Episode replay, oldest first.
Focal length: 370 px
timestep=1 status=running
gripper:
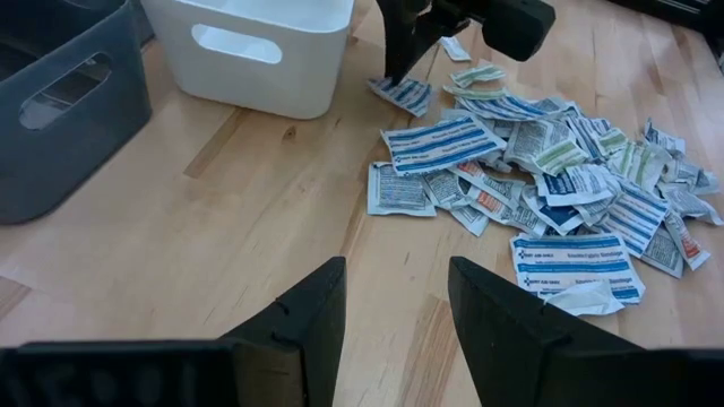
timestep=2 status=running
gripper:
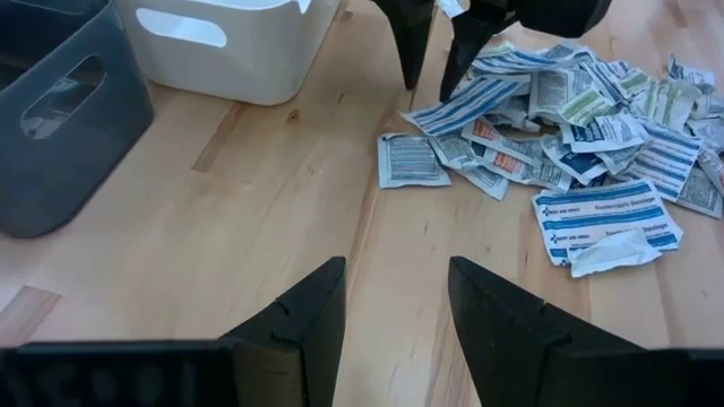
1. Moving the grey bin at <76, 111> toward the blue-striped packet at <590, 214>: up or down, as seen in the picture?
down
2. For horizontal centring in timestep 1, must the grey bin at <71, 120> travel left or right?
right
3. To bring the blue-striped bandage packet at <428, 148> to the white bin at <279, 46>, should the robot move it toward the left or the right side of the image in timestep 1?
left
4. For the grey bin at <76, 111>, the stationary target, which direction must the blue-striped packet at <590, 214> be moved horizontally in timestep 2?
left
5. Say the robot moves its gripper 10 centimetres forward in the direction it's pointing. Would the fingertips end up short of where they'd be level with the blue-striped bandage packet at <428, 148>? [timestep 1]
Yes.
